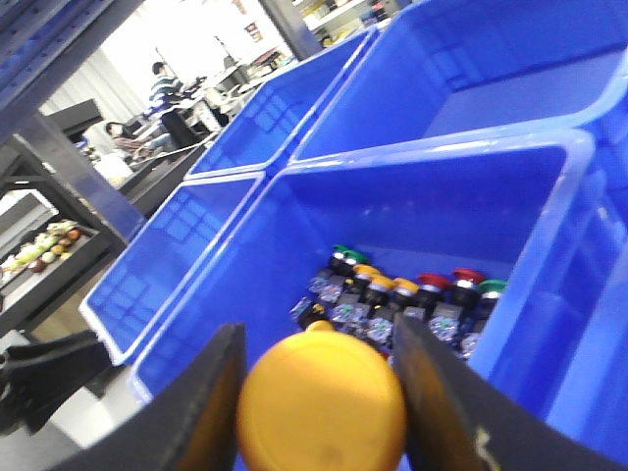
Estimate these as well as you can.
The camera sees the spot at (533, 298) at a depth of 26.8 cm.
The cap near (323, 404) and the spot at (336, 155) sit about 47.9 cm from each other.
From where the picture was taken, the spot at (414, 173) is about 45.3 cm away.
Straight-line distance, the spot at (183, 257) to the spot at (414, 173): 69.4 cm.
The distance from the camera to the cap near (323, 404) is 10.1 cm.
